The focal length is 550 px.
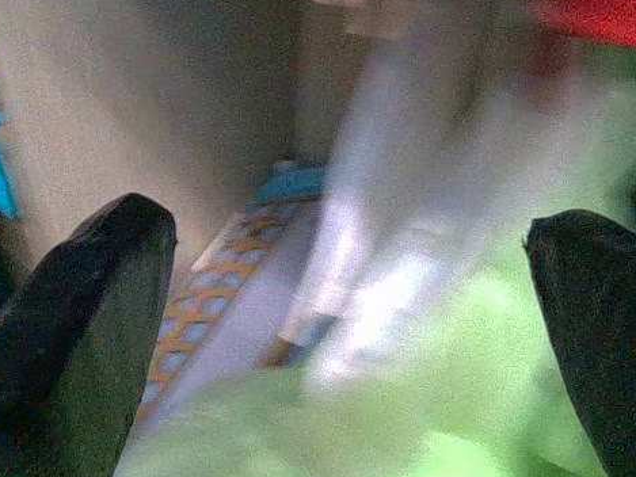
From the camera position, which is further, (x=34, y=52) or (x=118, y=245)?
(x=34, y=52)

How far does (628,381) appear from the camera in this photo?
7.4cm

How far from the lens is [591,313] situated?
82mm

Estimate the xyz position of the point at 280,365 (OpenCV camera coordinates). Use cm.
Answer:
(-3.6, 11.9, 52.7)

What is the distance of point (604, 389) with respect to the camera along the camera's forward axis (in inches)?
3.15

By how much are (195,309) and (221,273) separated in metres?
0.055

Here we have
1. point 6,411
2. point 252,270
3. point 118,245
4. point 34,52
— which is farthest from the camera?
point 252,270

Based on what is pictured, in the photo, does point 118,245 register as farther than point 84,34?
No

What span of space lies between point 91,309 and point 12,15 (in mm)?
425

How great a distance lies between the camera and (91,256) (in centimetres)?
7.2

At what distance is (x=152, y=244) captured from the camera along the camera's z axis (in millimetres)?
85

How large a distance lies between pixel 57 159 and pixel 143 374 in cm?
44.6

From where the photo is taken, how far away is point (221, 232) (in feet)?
2.279

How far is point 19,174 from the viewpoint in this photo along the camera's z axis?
0.463 m

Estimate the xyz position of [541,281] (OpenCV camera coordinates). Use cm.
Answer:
(4.0, 0.8, 10.0)

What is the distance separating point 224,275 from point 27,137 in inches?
11.36

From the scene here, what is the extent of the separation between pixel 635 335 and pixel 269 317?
0.526 metres

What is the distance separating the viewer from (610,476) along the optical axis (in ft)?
0.265

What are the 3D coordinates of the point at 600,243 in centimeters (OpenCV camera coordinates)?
(4.1, 0.1, 8.1)

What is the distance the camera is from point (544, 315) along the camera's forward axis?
100 millimetres

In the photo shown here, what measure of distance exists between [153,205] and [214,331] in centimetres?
53.2

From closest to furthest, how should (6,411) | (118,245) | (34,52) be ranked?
(6,411), (118,245), (34,52)
